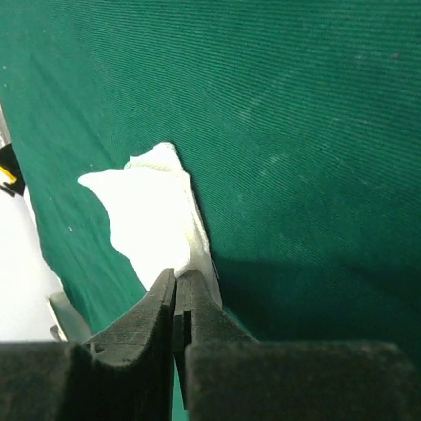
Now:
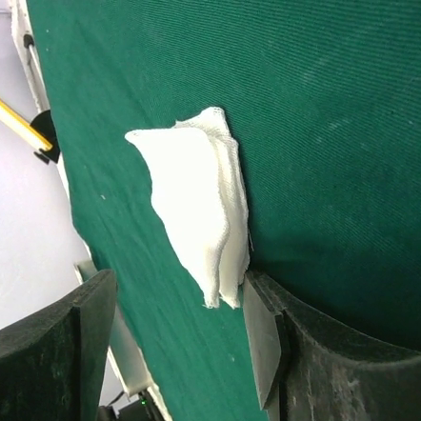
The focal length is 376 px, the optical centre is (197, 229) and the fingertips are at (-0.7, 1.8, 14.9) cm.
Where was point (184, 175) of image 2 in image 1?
[142, 208]
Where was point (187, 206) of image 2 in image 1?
[147, 238]
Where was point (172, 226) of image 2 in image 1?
[135, 257]
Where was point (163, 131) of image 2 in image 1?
[116, 172]
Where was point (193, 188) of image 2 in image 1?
[152, 220]
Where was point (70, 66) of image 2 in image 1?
[28, 101]
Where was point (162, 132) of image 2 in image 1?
[115, 173]
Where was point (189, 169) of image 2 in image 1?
[146, 202]
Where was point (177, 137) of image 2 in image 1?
[130, 177]
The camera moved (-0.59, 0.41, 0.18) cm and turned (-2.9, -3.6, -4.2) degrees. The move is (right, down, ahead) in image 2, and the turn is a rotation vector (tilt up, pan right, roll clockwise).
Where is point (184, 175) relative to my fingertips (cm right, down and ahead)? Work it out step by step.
Same point in image 1: (142, 208)
Lens distortion: small
Corrected for the turn = (142, 208) rotated by (2.9, 3.6, 4.2) degrees = (168, 186)
Shift in x = 168 - 184 = -16 px
Pixels from centre = 168 - 197 = -29 px
Depth = (focal length * move right - pixels from centre * move ahead) / shift = (376 * (-0.59) - (-29) * 0.18) / (-16) = (-221.84 - (-5.22)) / (-16) = -216.62 / (-16) = 13.5 cm
Right of the camera = (x - centre x) * depth / focal length = (184 - 197) * 13.5 / 376 = -0.5 cm
Down from the camera = (y - centre y) * depth / focal length = (175 - 229) * 13.5 / 376 = -1.9 cm
From the fingertips = (right, down, depth) - fingertips = (-0.5, -1.9, 13.5) - (-0.7, 1.8, 14.9) = (0.2, -3.7, -1.4) cm
Between the fingers? no
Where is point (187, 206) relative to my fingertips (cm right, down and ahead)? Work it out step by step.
Same point in image 1: (147, 238)
Lens distortion: small
Corrected for the turn = (147, 238) rotated by (2.9, 3.6, 4.2) degrees = (171, 216)
Shift in x = 171 - 187 = -16 px
Pixels from centre = 171 - 197 = -26 px
Depth = (focal length * move right - pixels from centre * move ahead) / shift = (376 * (-0.59) - (-26) * 0.18) / (-16) = (-221.84 - (-4.68)) / (-16) = -217.16 / (-16) = 13.6 cm
Right of the camera = (x - centre x) * depth / focal length = (187 - 197) * 13.6 / 376 = -0.4 cm
Down from the camera = (y - centre y) * depth / focal length = (206 - 229) * 13.6 / 376 = -0.8 cm
From the fingertips = (right, down, depth) - fingertips = (-0.4, -0.8, 13.6) - (-0.7, 1.8, 14.9) = (0.3, -2.6, -1.3) cm
Between the fingers? no
